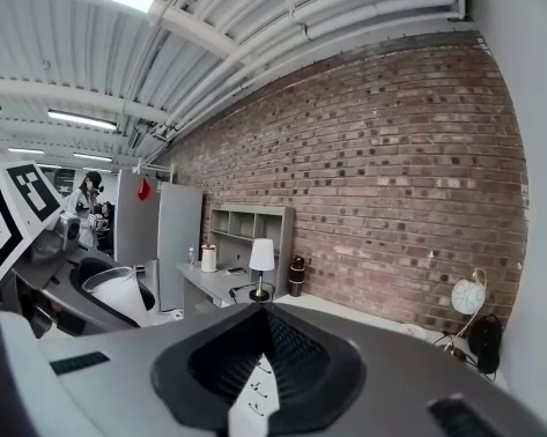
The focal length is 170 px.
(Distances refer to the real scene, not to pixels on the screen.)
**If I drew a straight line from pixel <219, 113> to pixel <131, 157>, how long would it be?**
approx. 3.83 meters

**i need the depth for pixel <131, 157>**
approx. 3.91 meters

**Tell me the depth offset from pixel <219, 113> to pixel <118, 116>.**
approx. 0.32 meters

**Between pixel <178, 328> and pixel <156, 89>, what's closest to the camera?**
pixel <178, 328>

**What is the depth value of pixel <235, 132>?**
approx. 1.73 meters

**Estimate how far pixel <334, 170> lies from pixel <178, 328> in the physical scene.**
approx. 1.14 meters

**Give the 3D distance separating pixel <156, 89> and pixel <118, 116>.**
approx. 1.34 meters

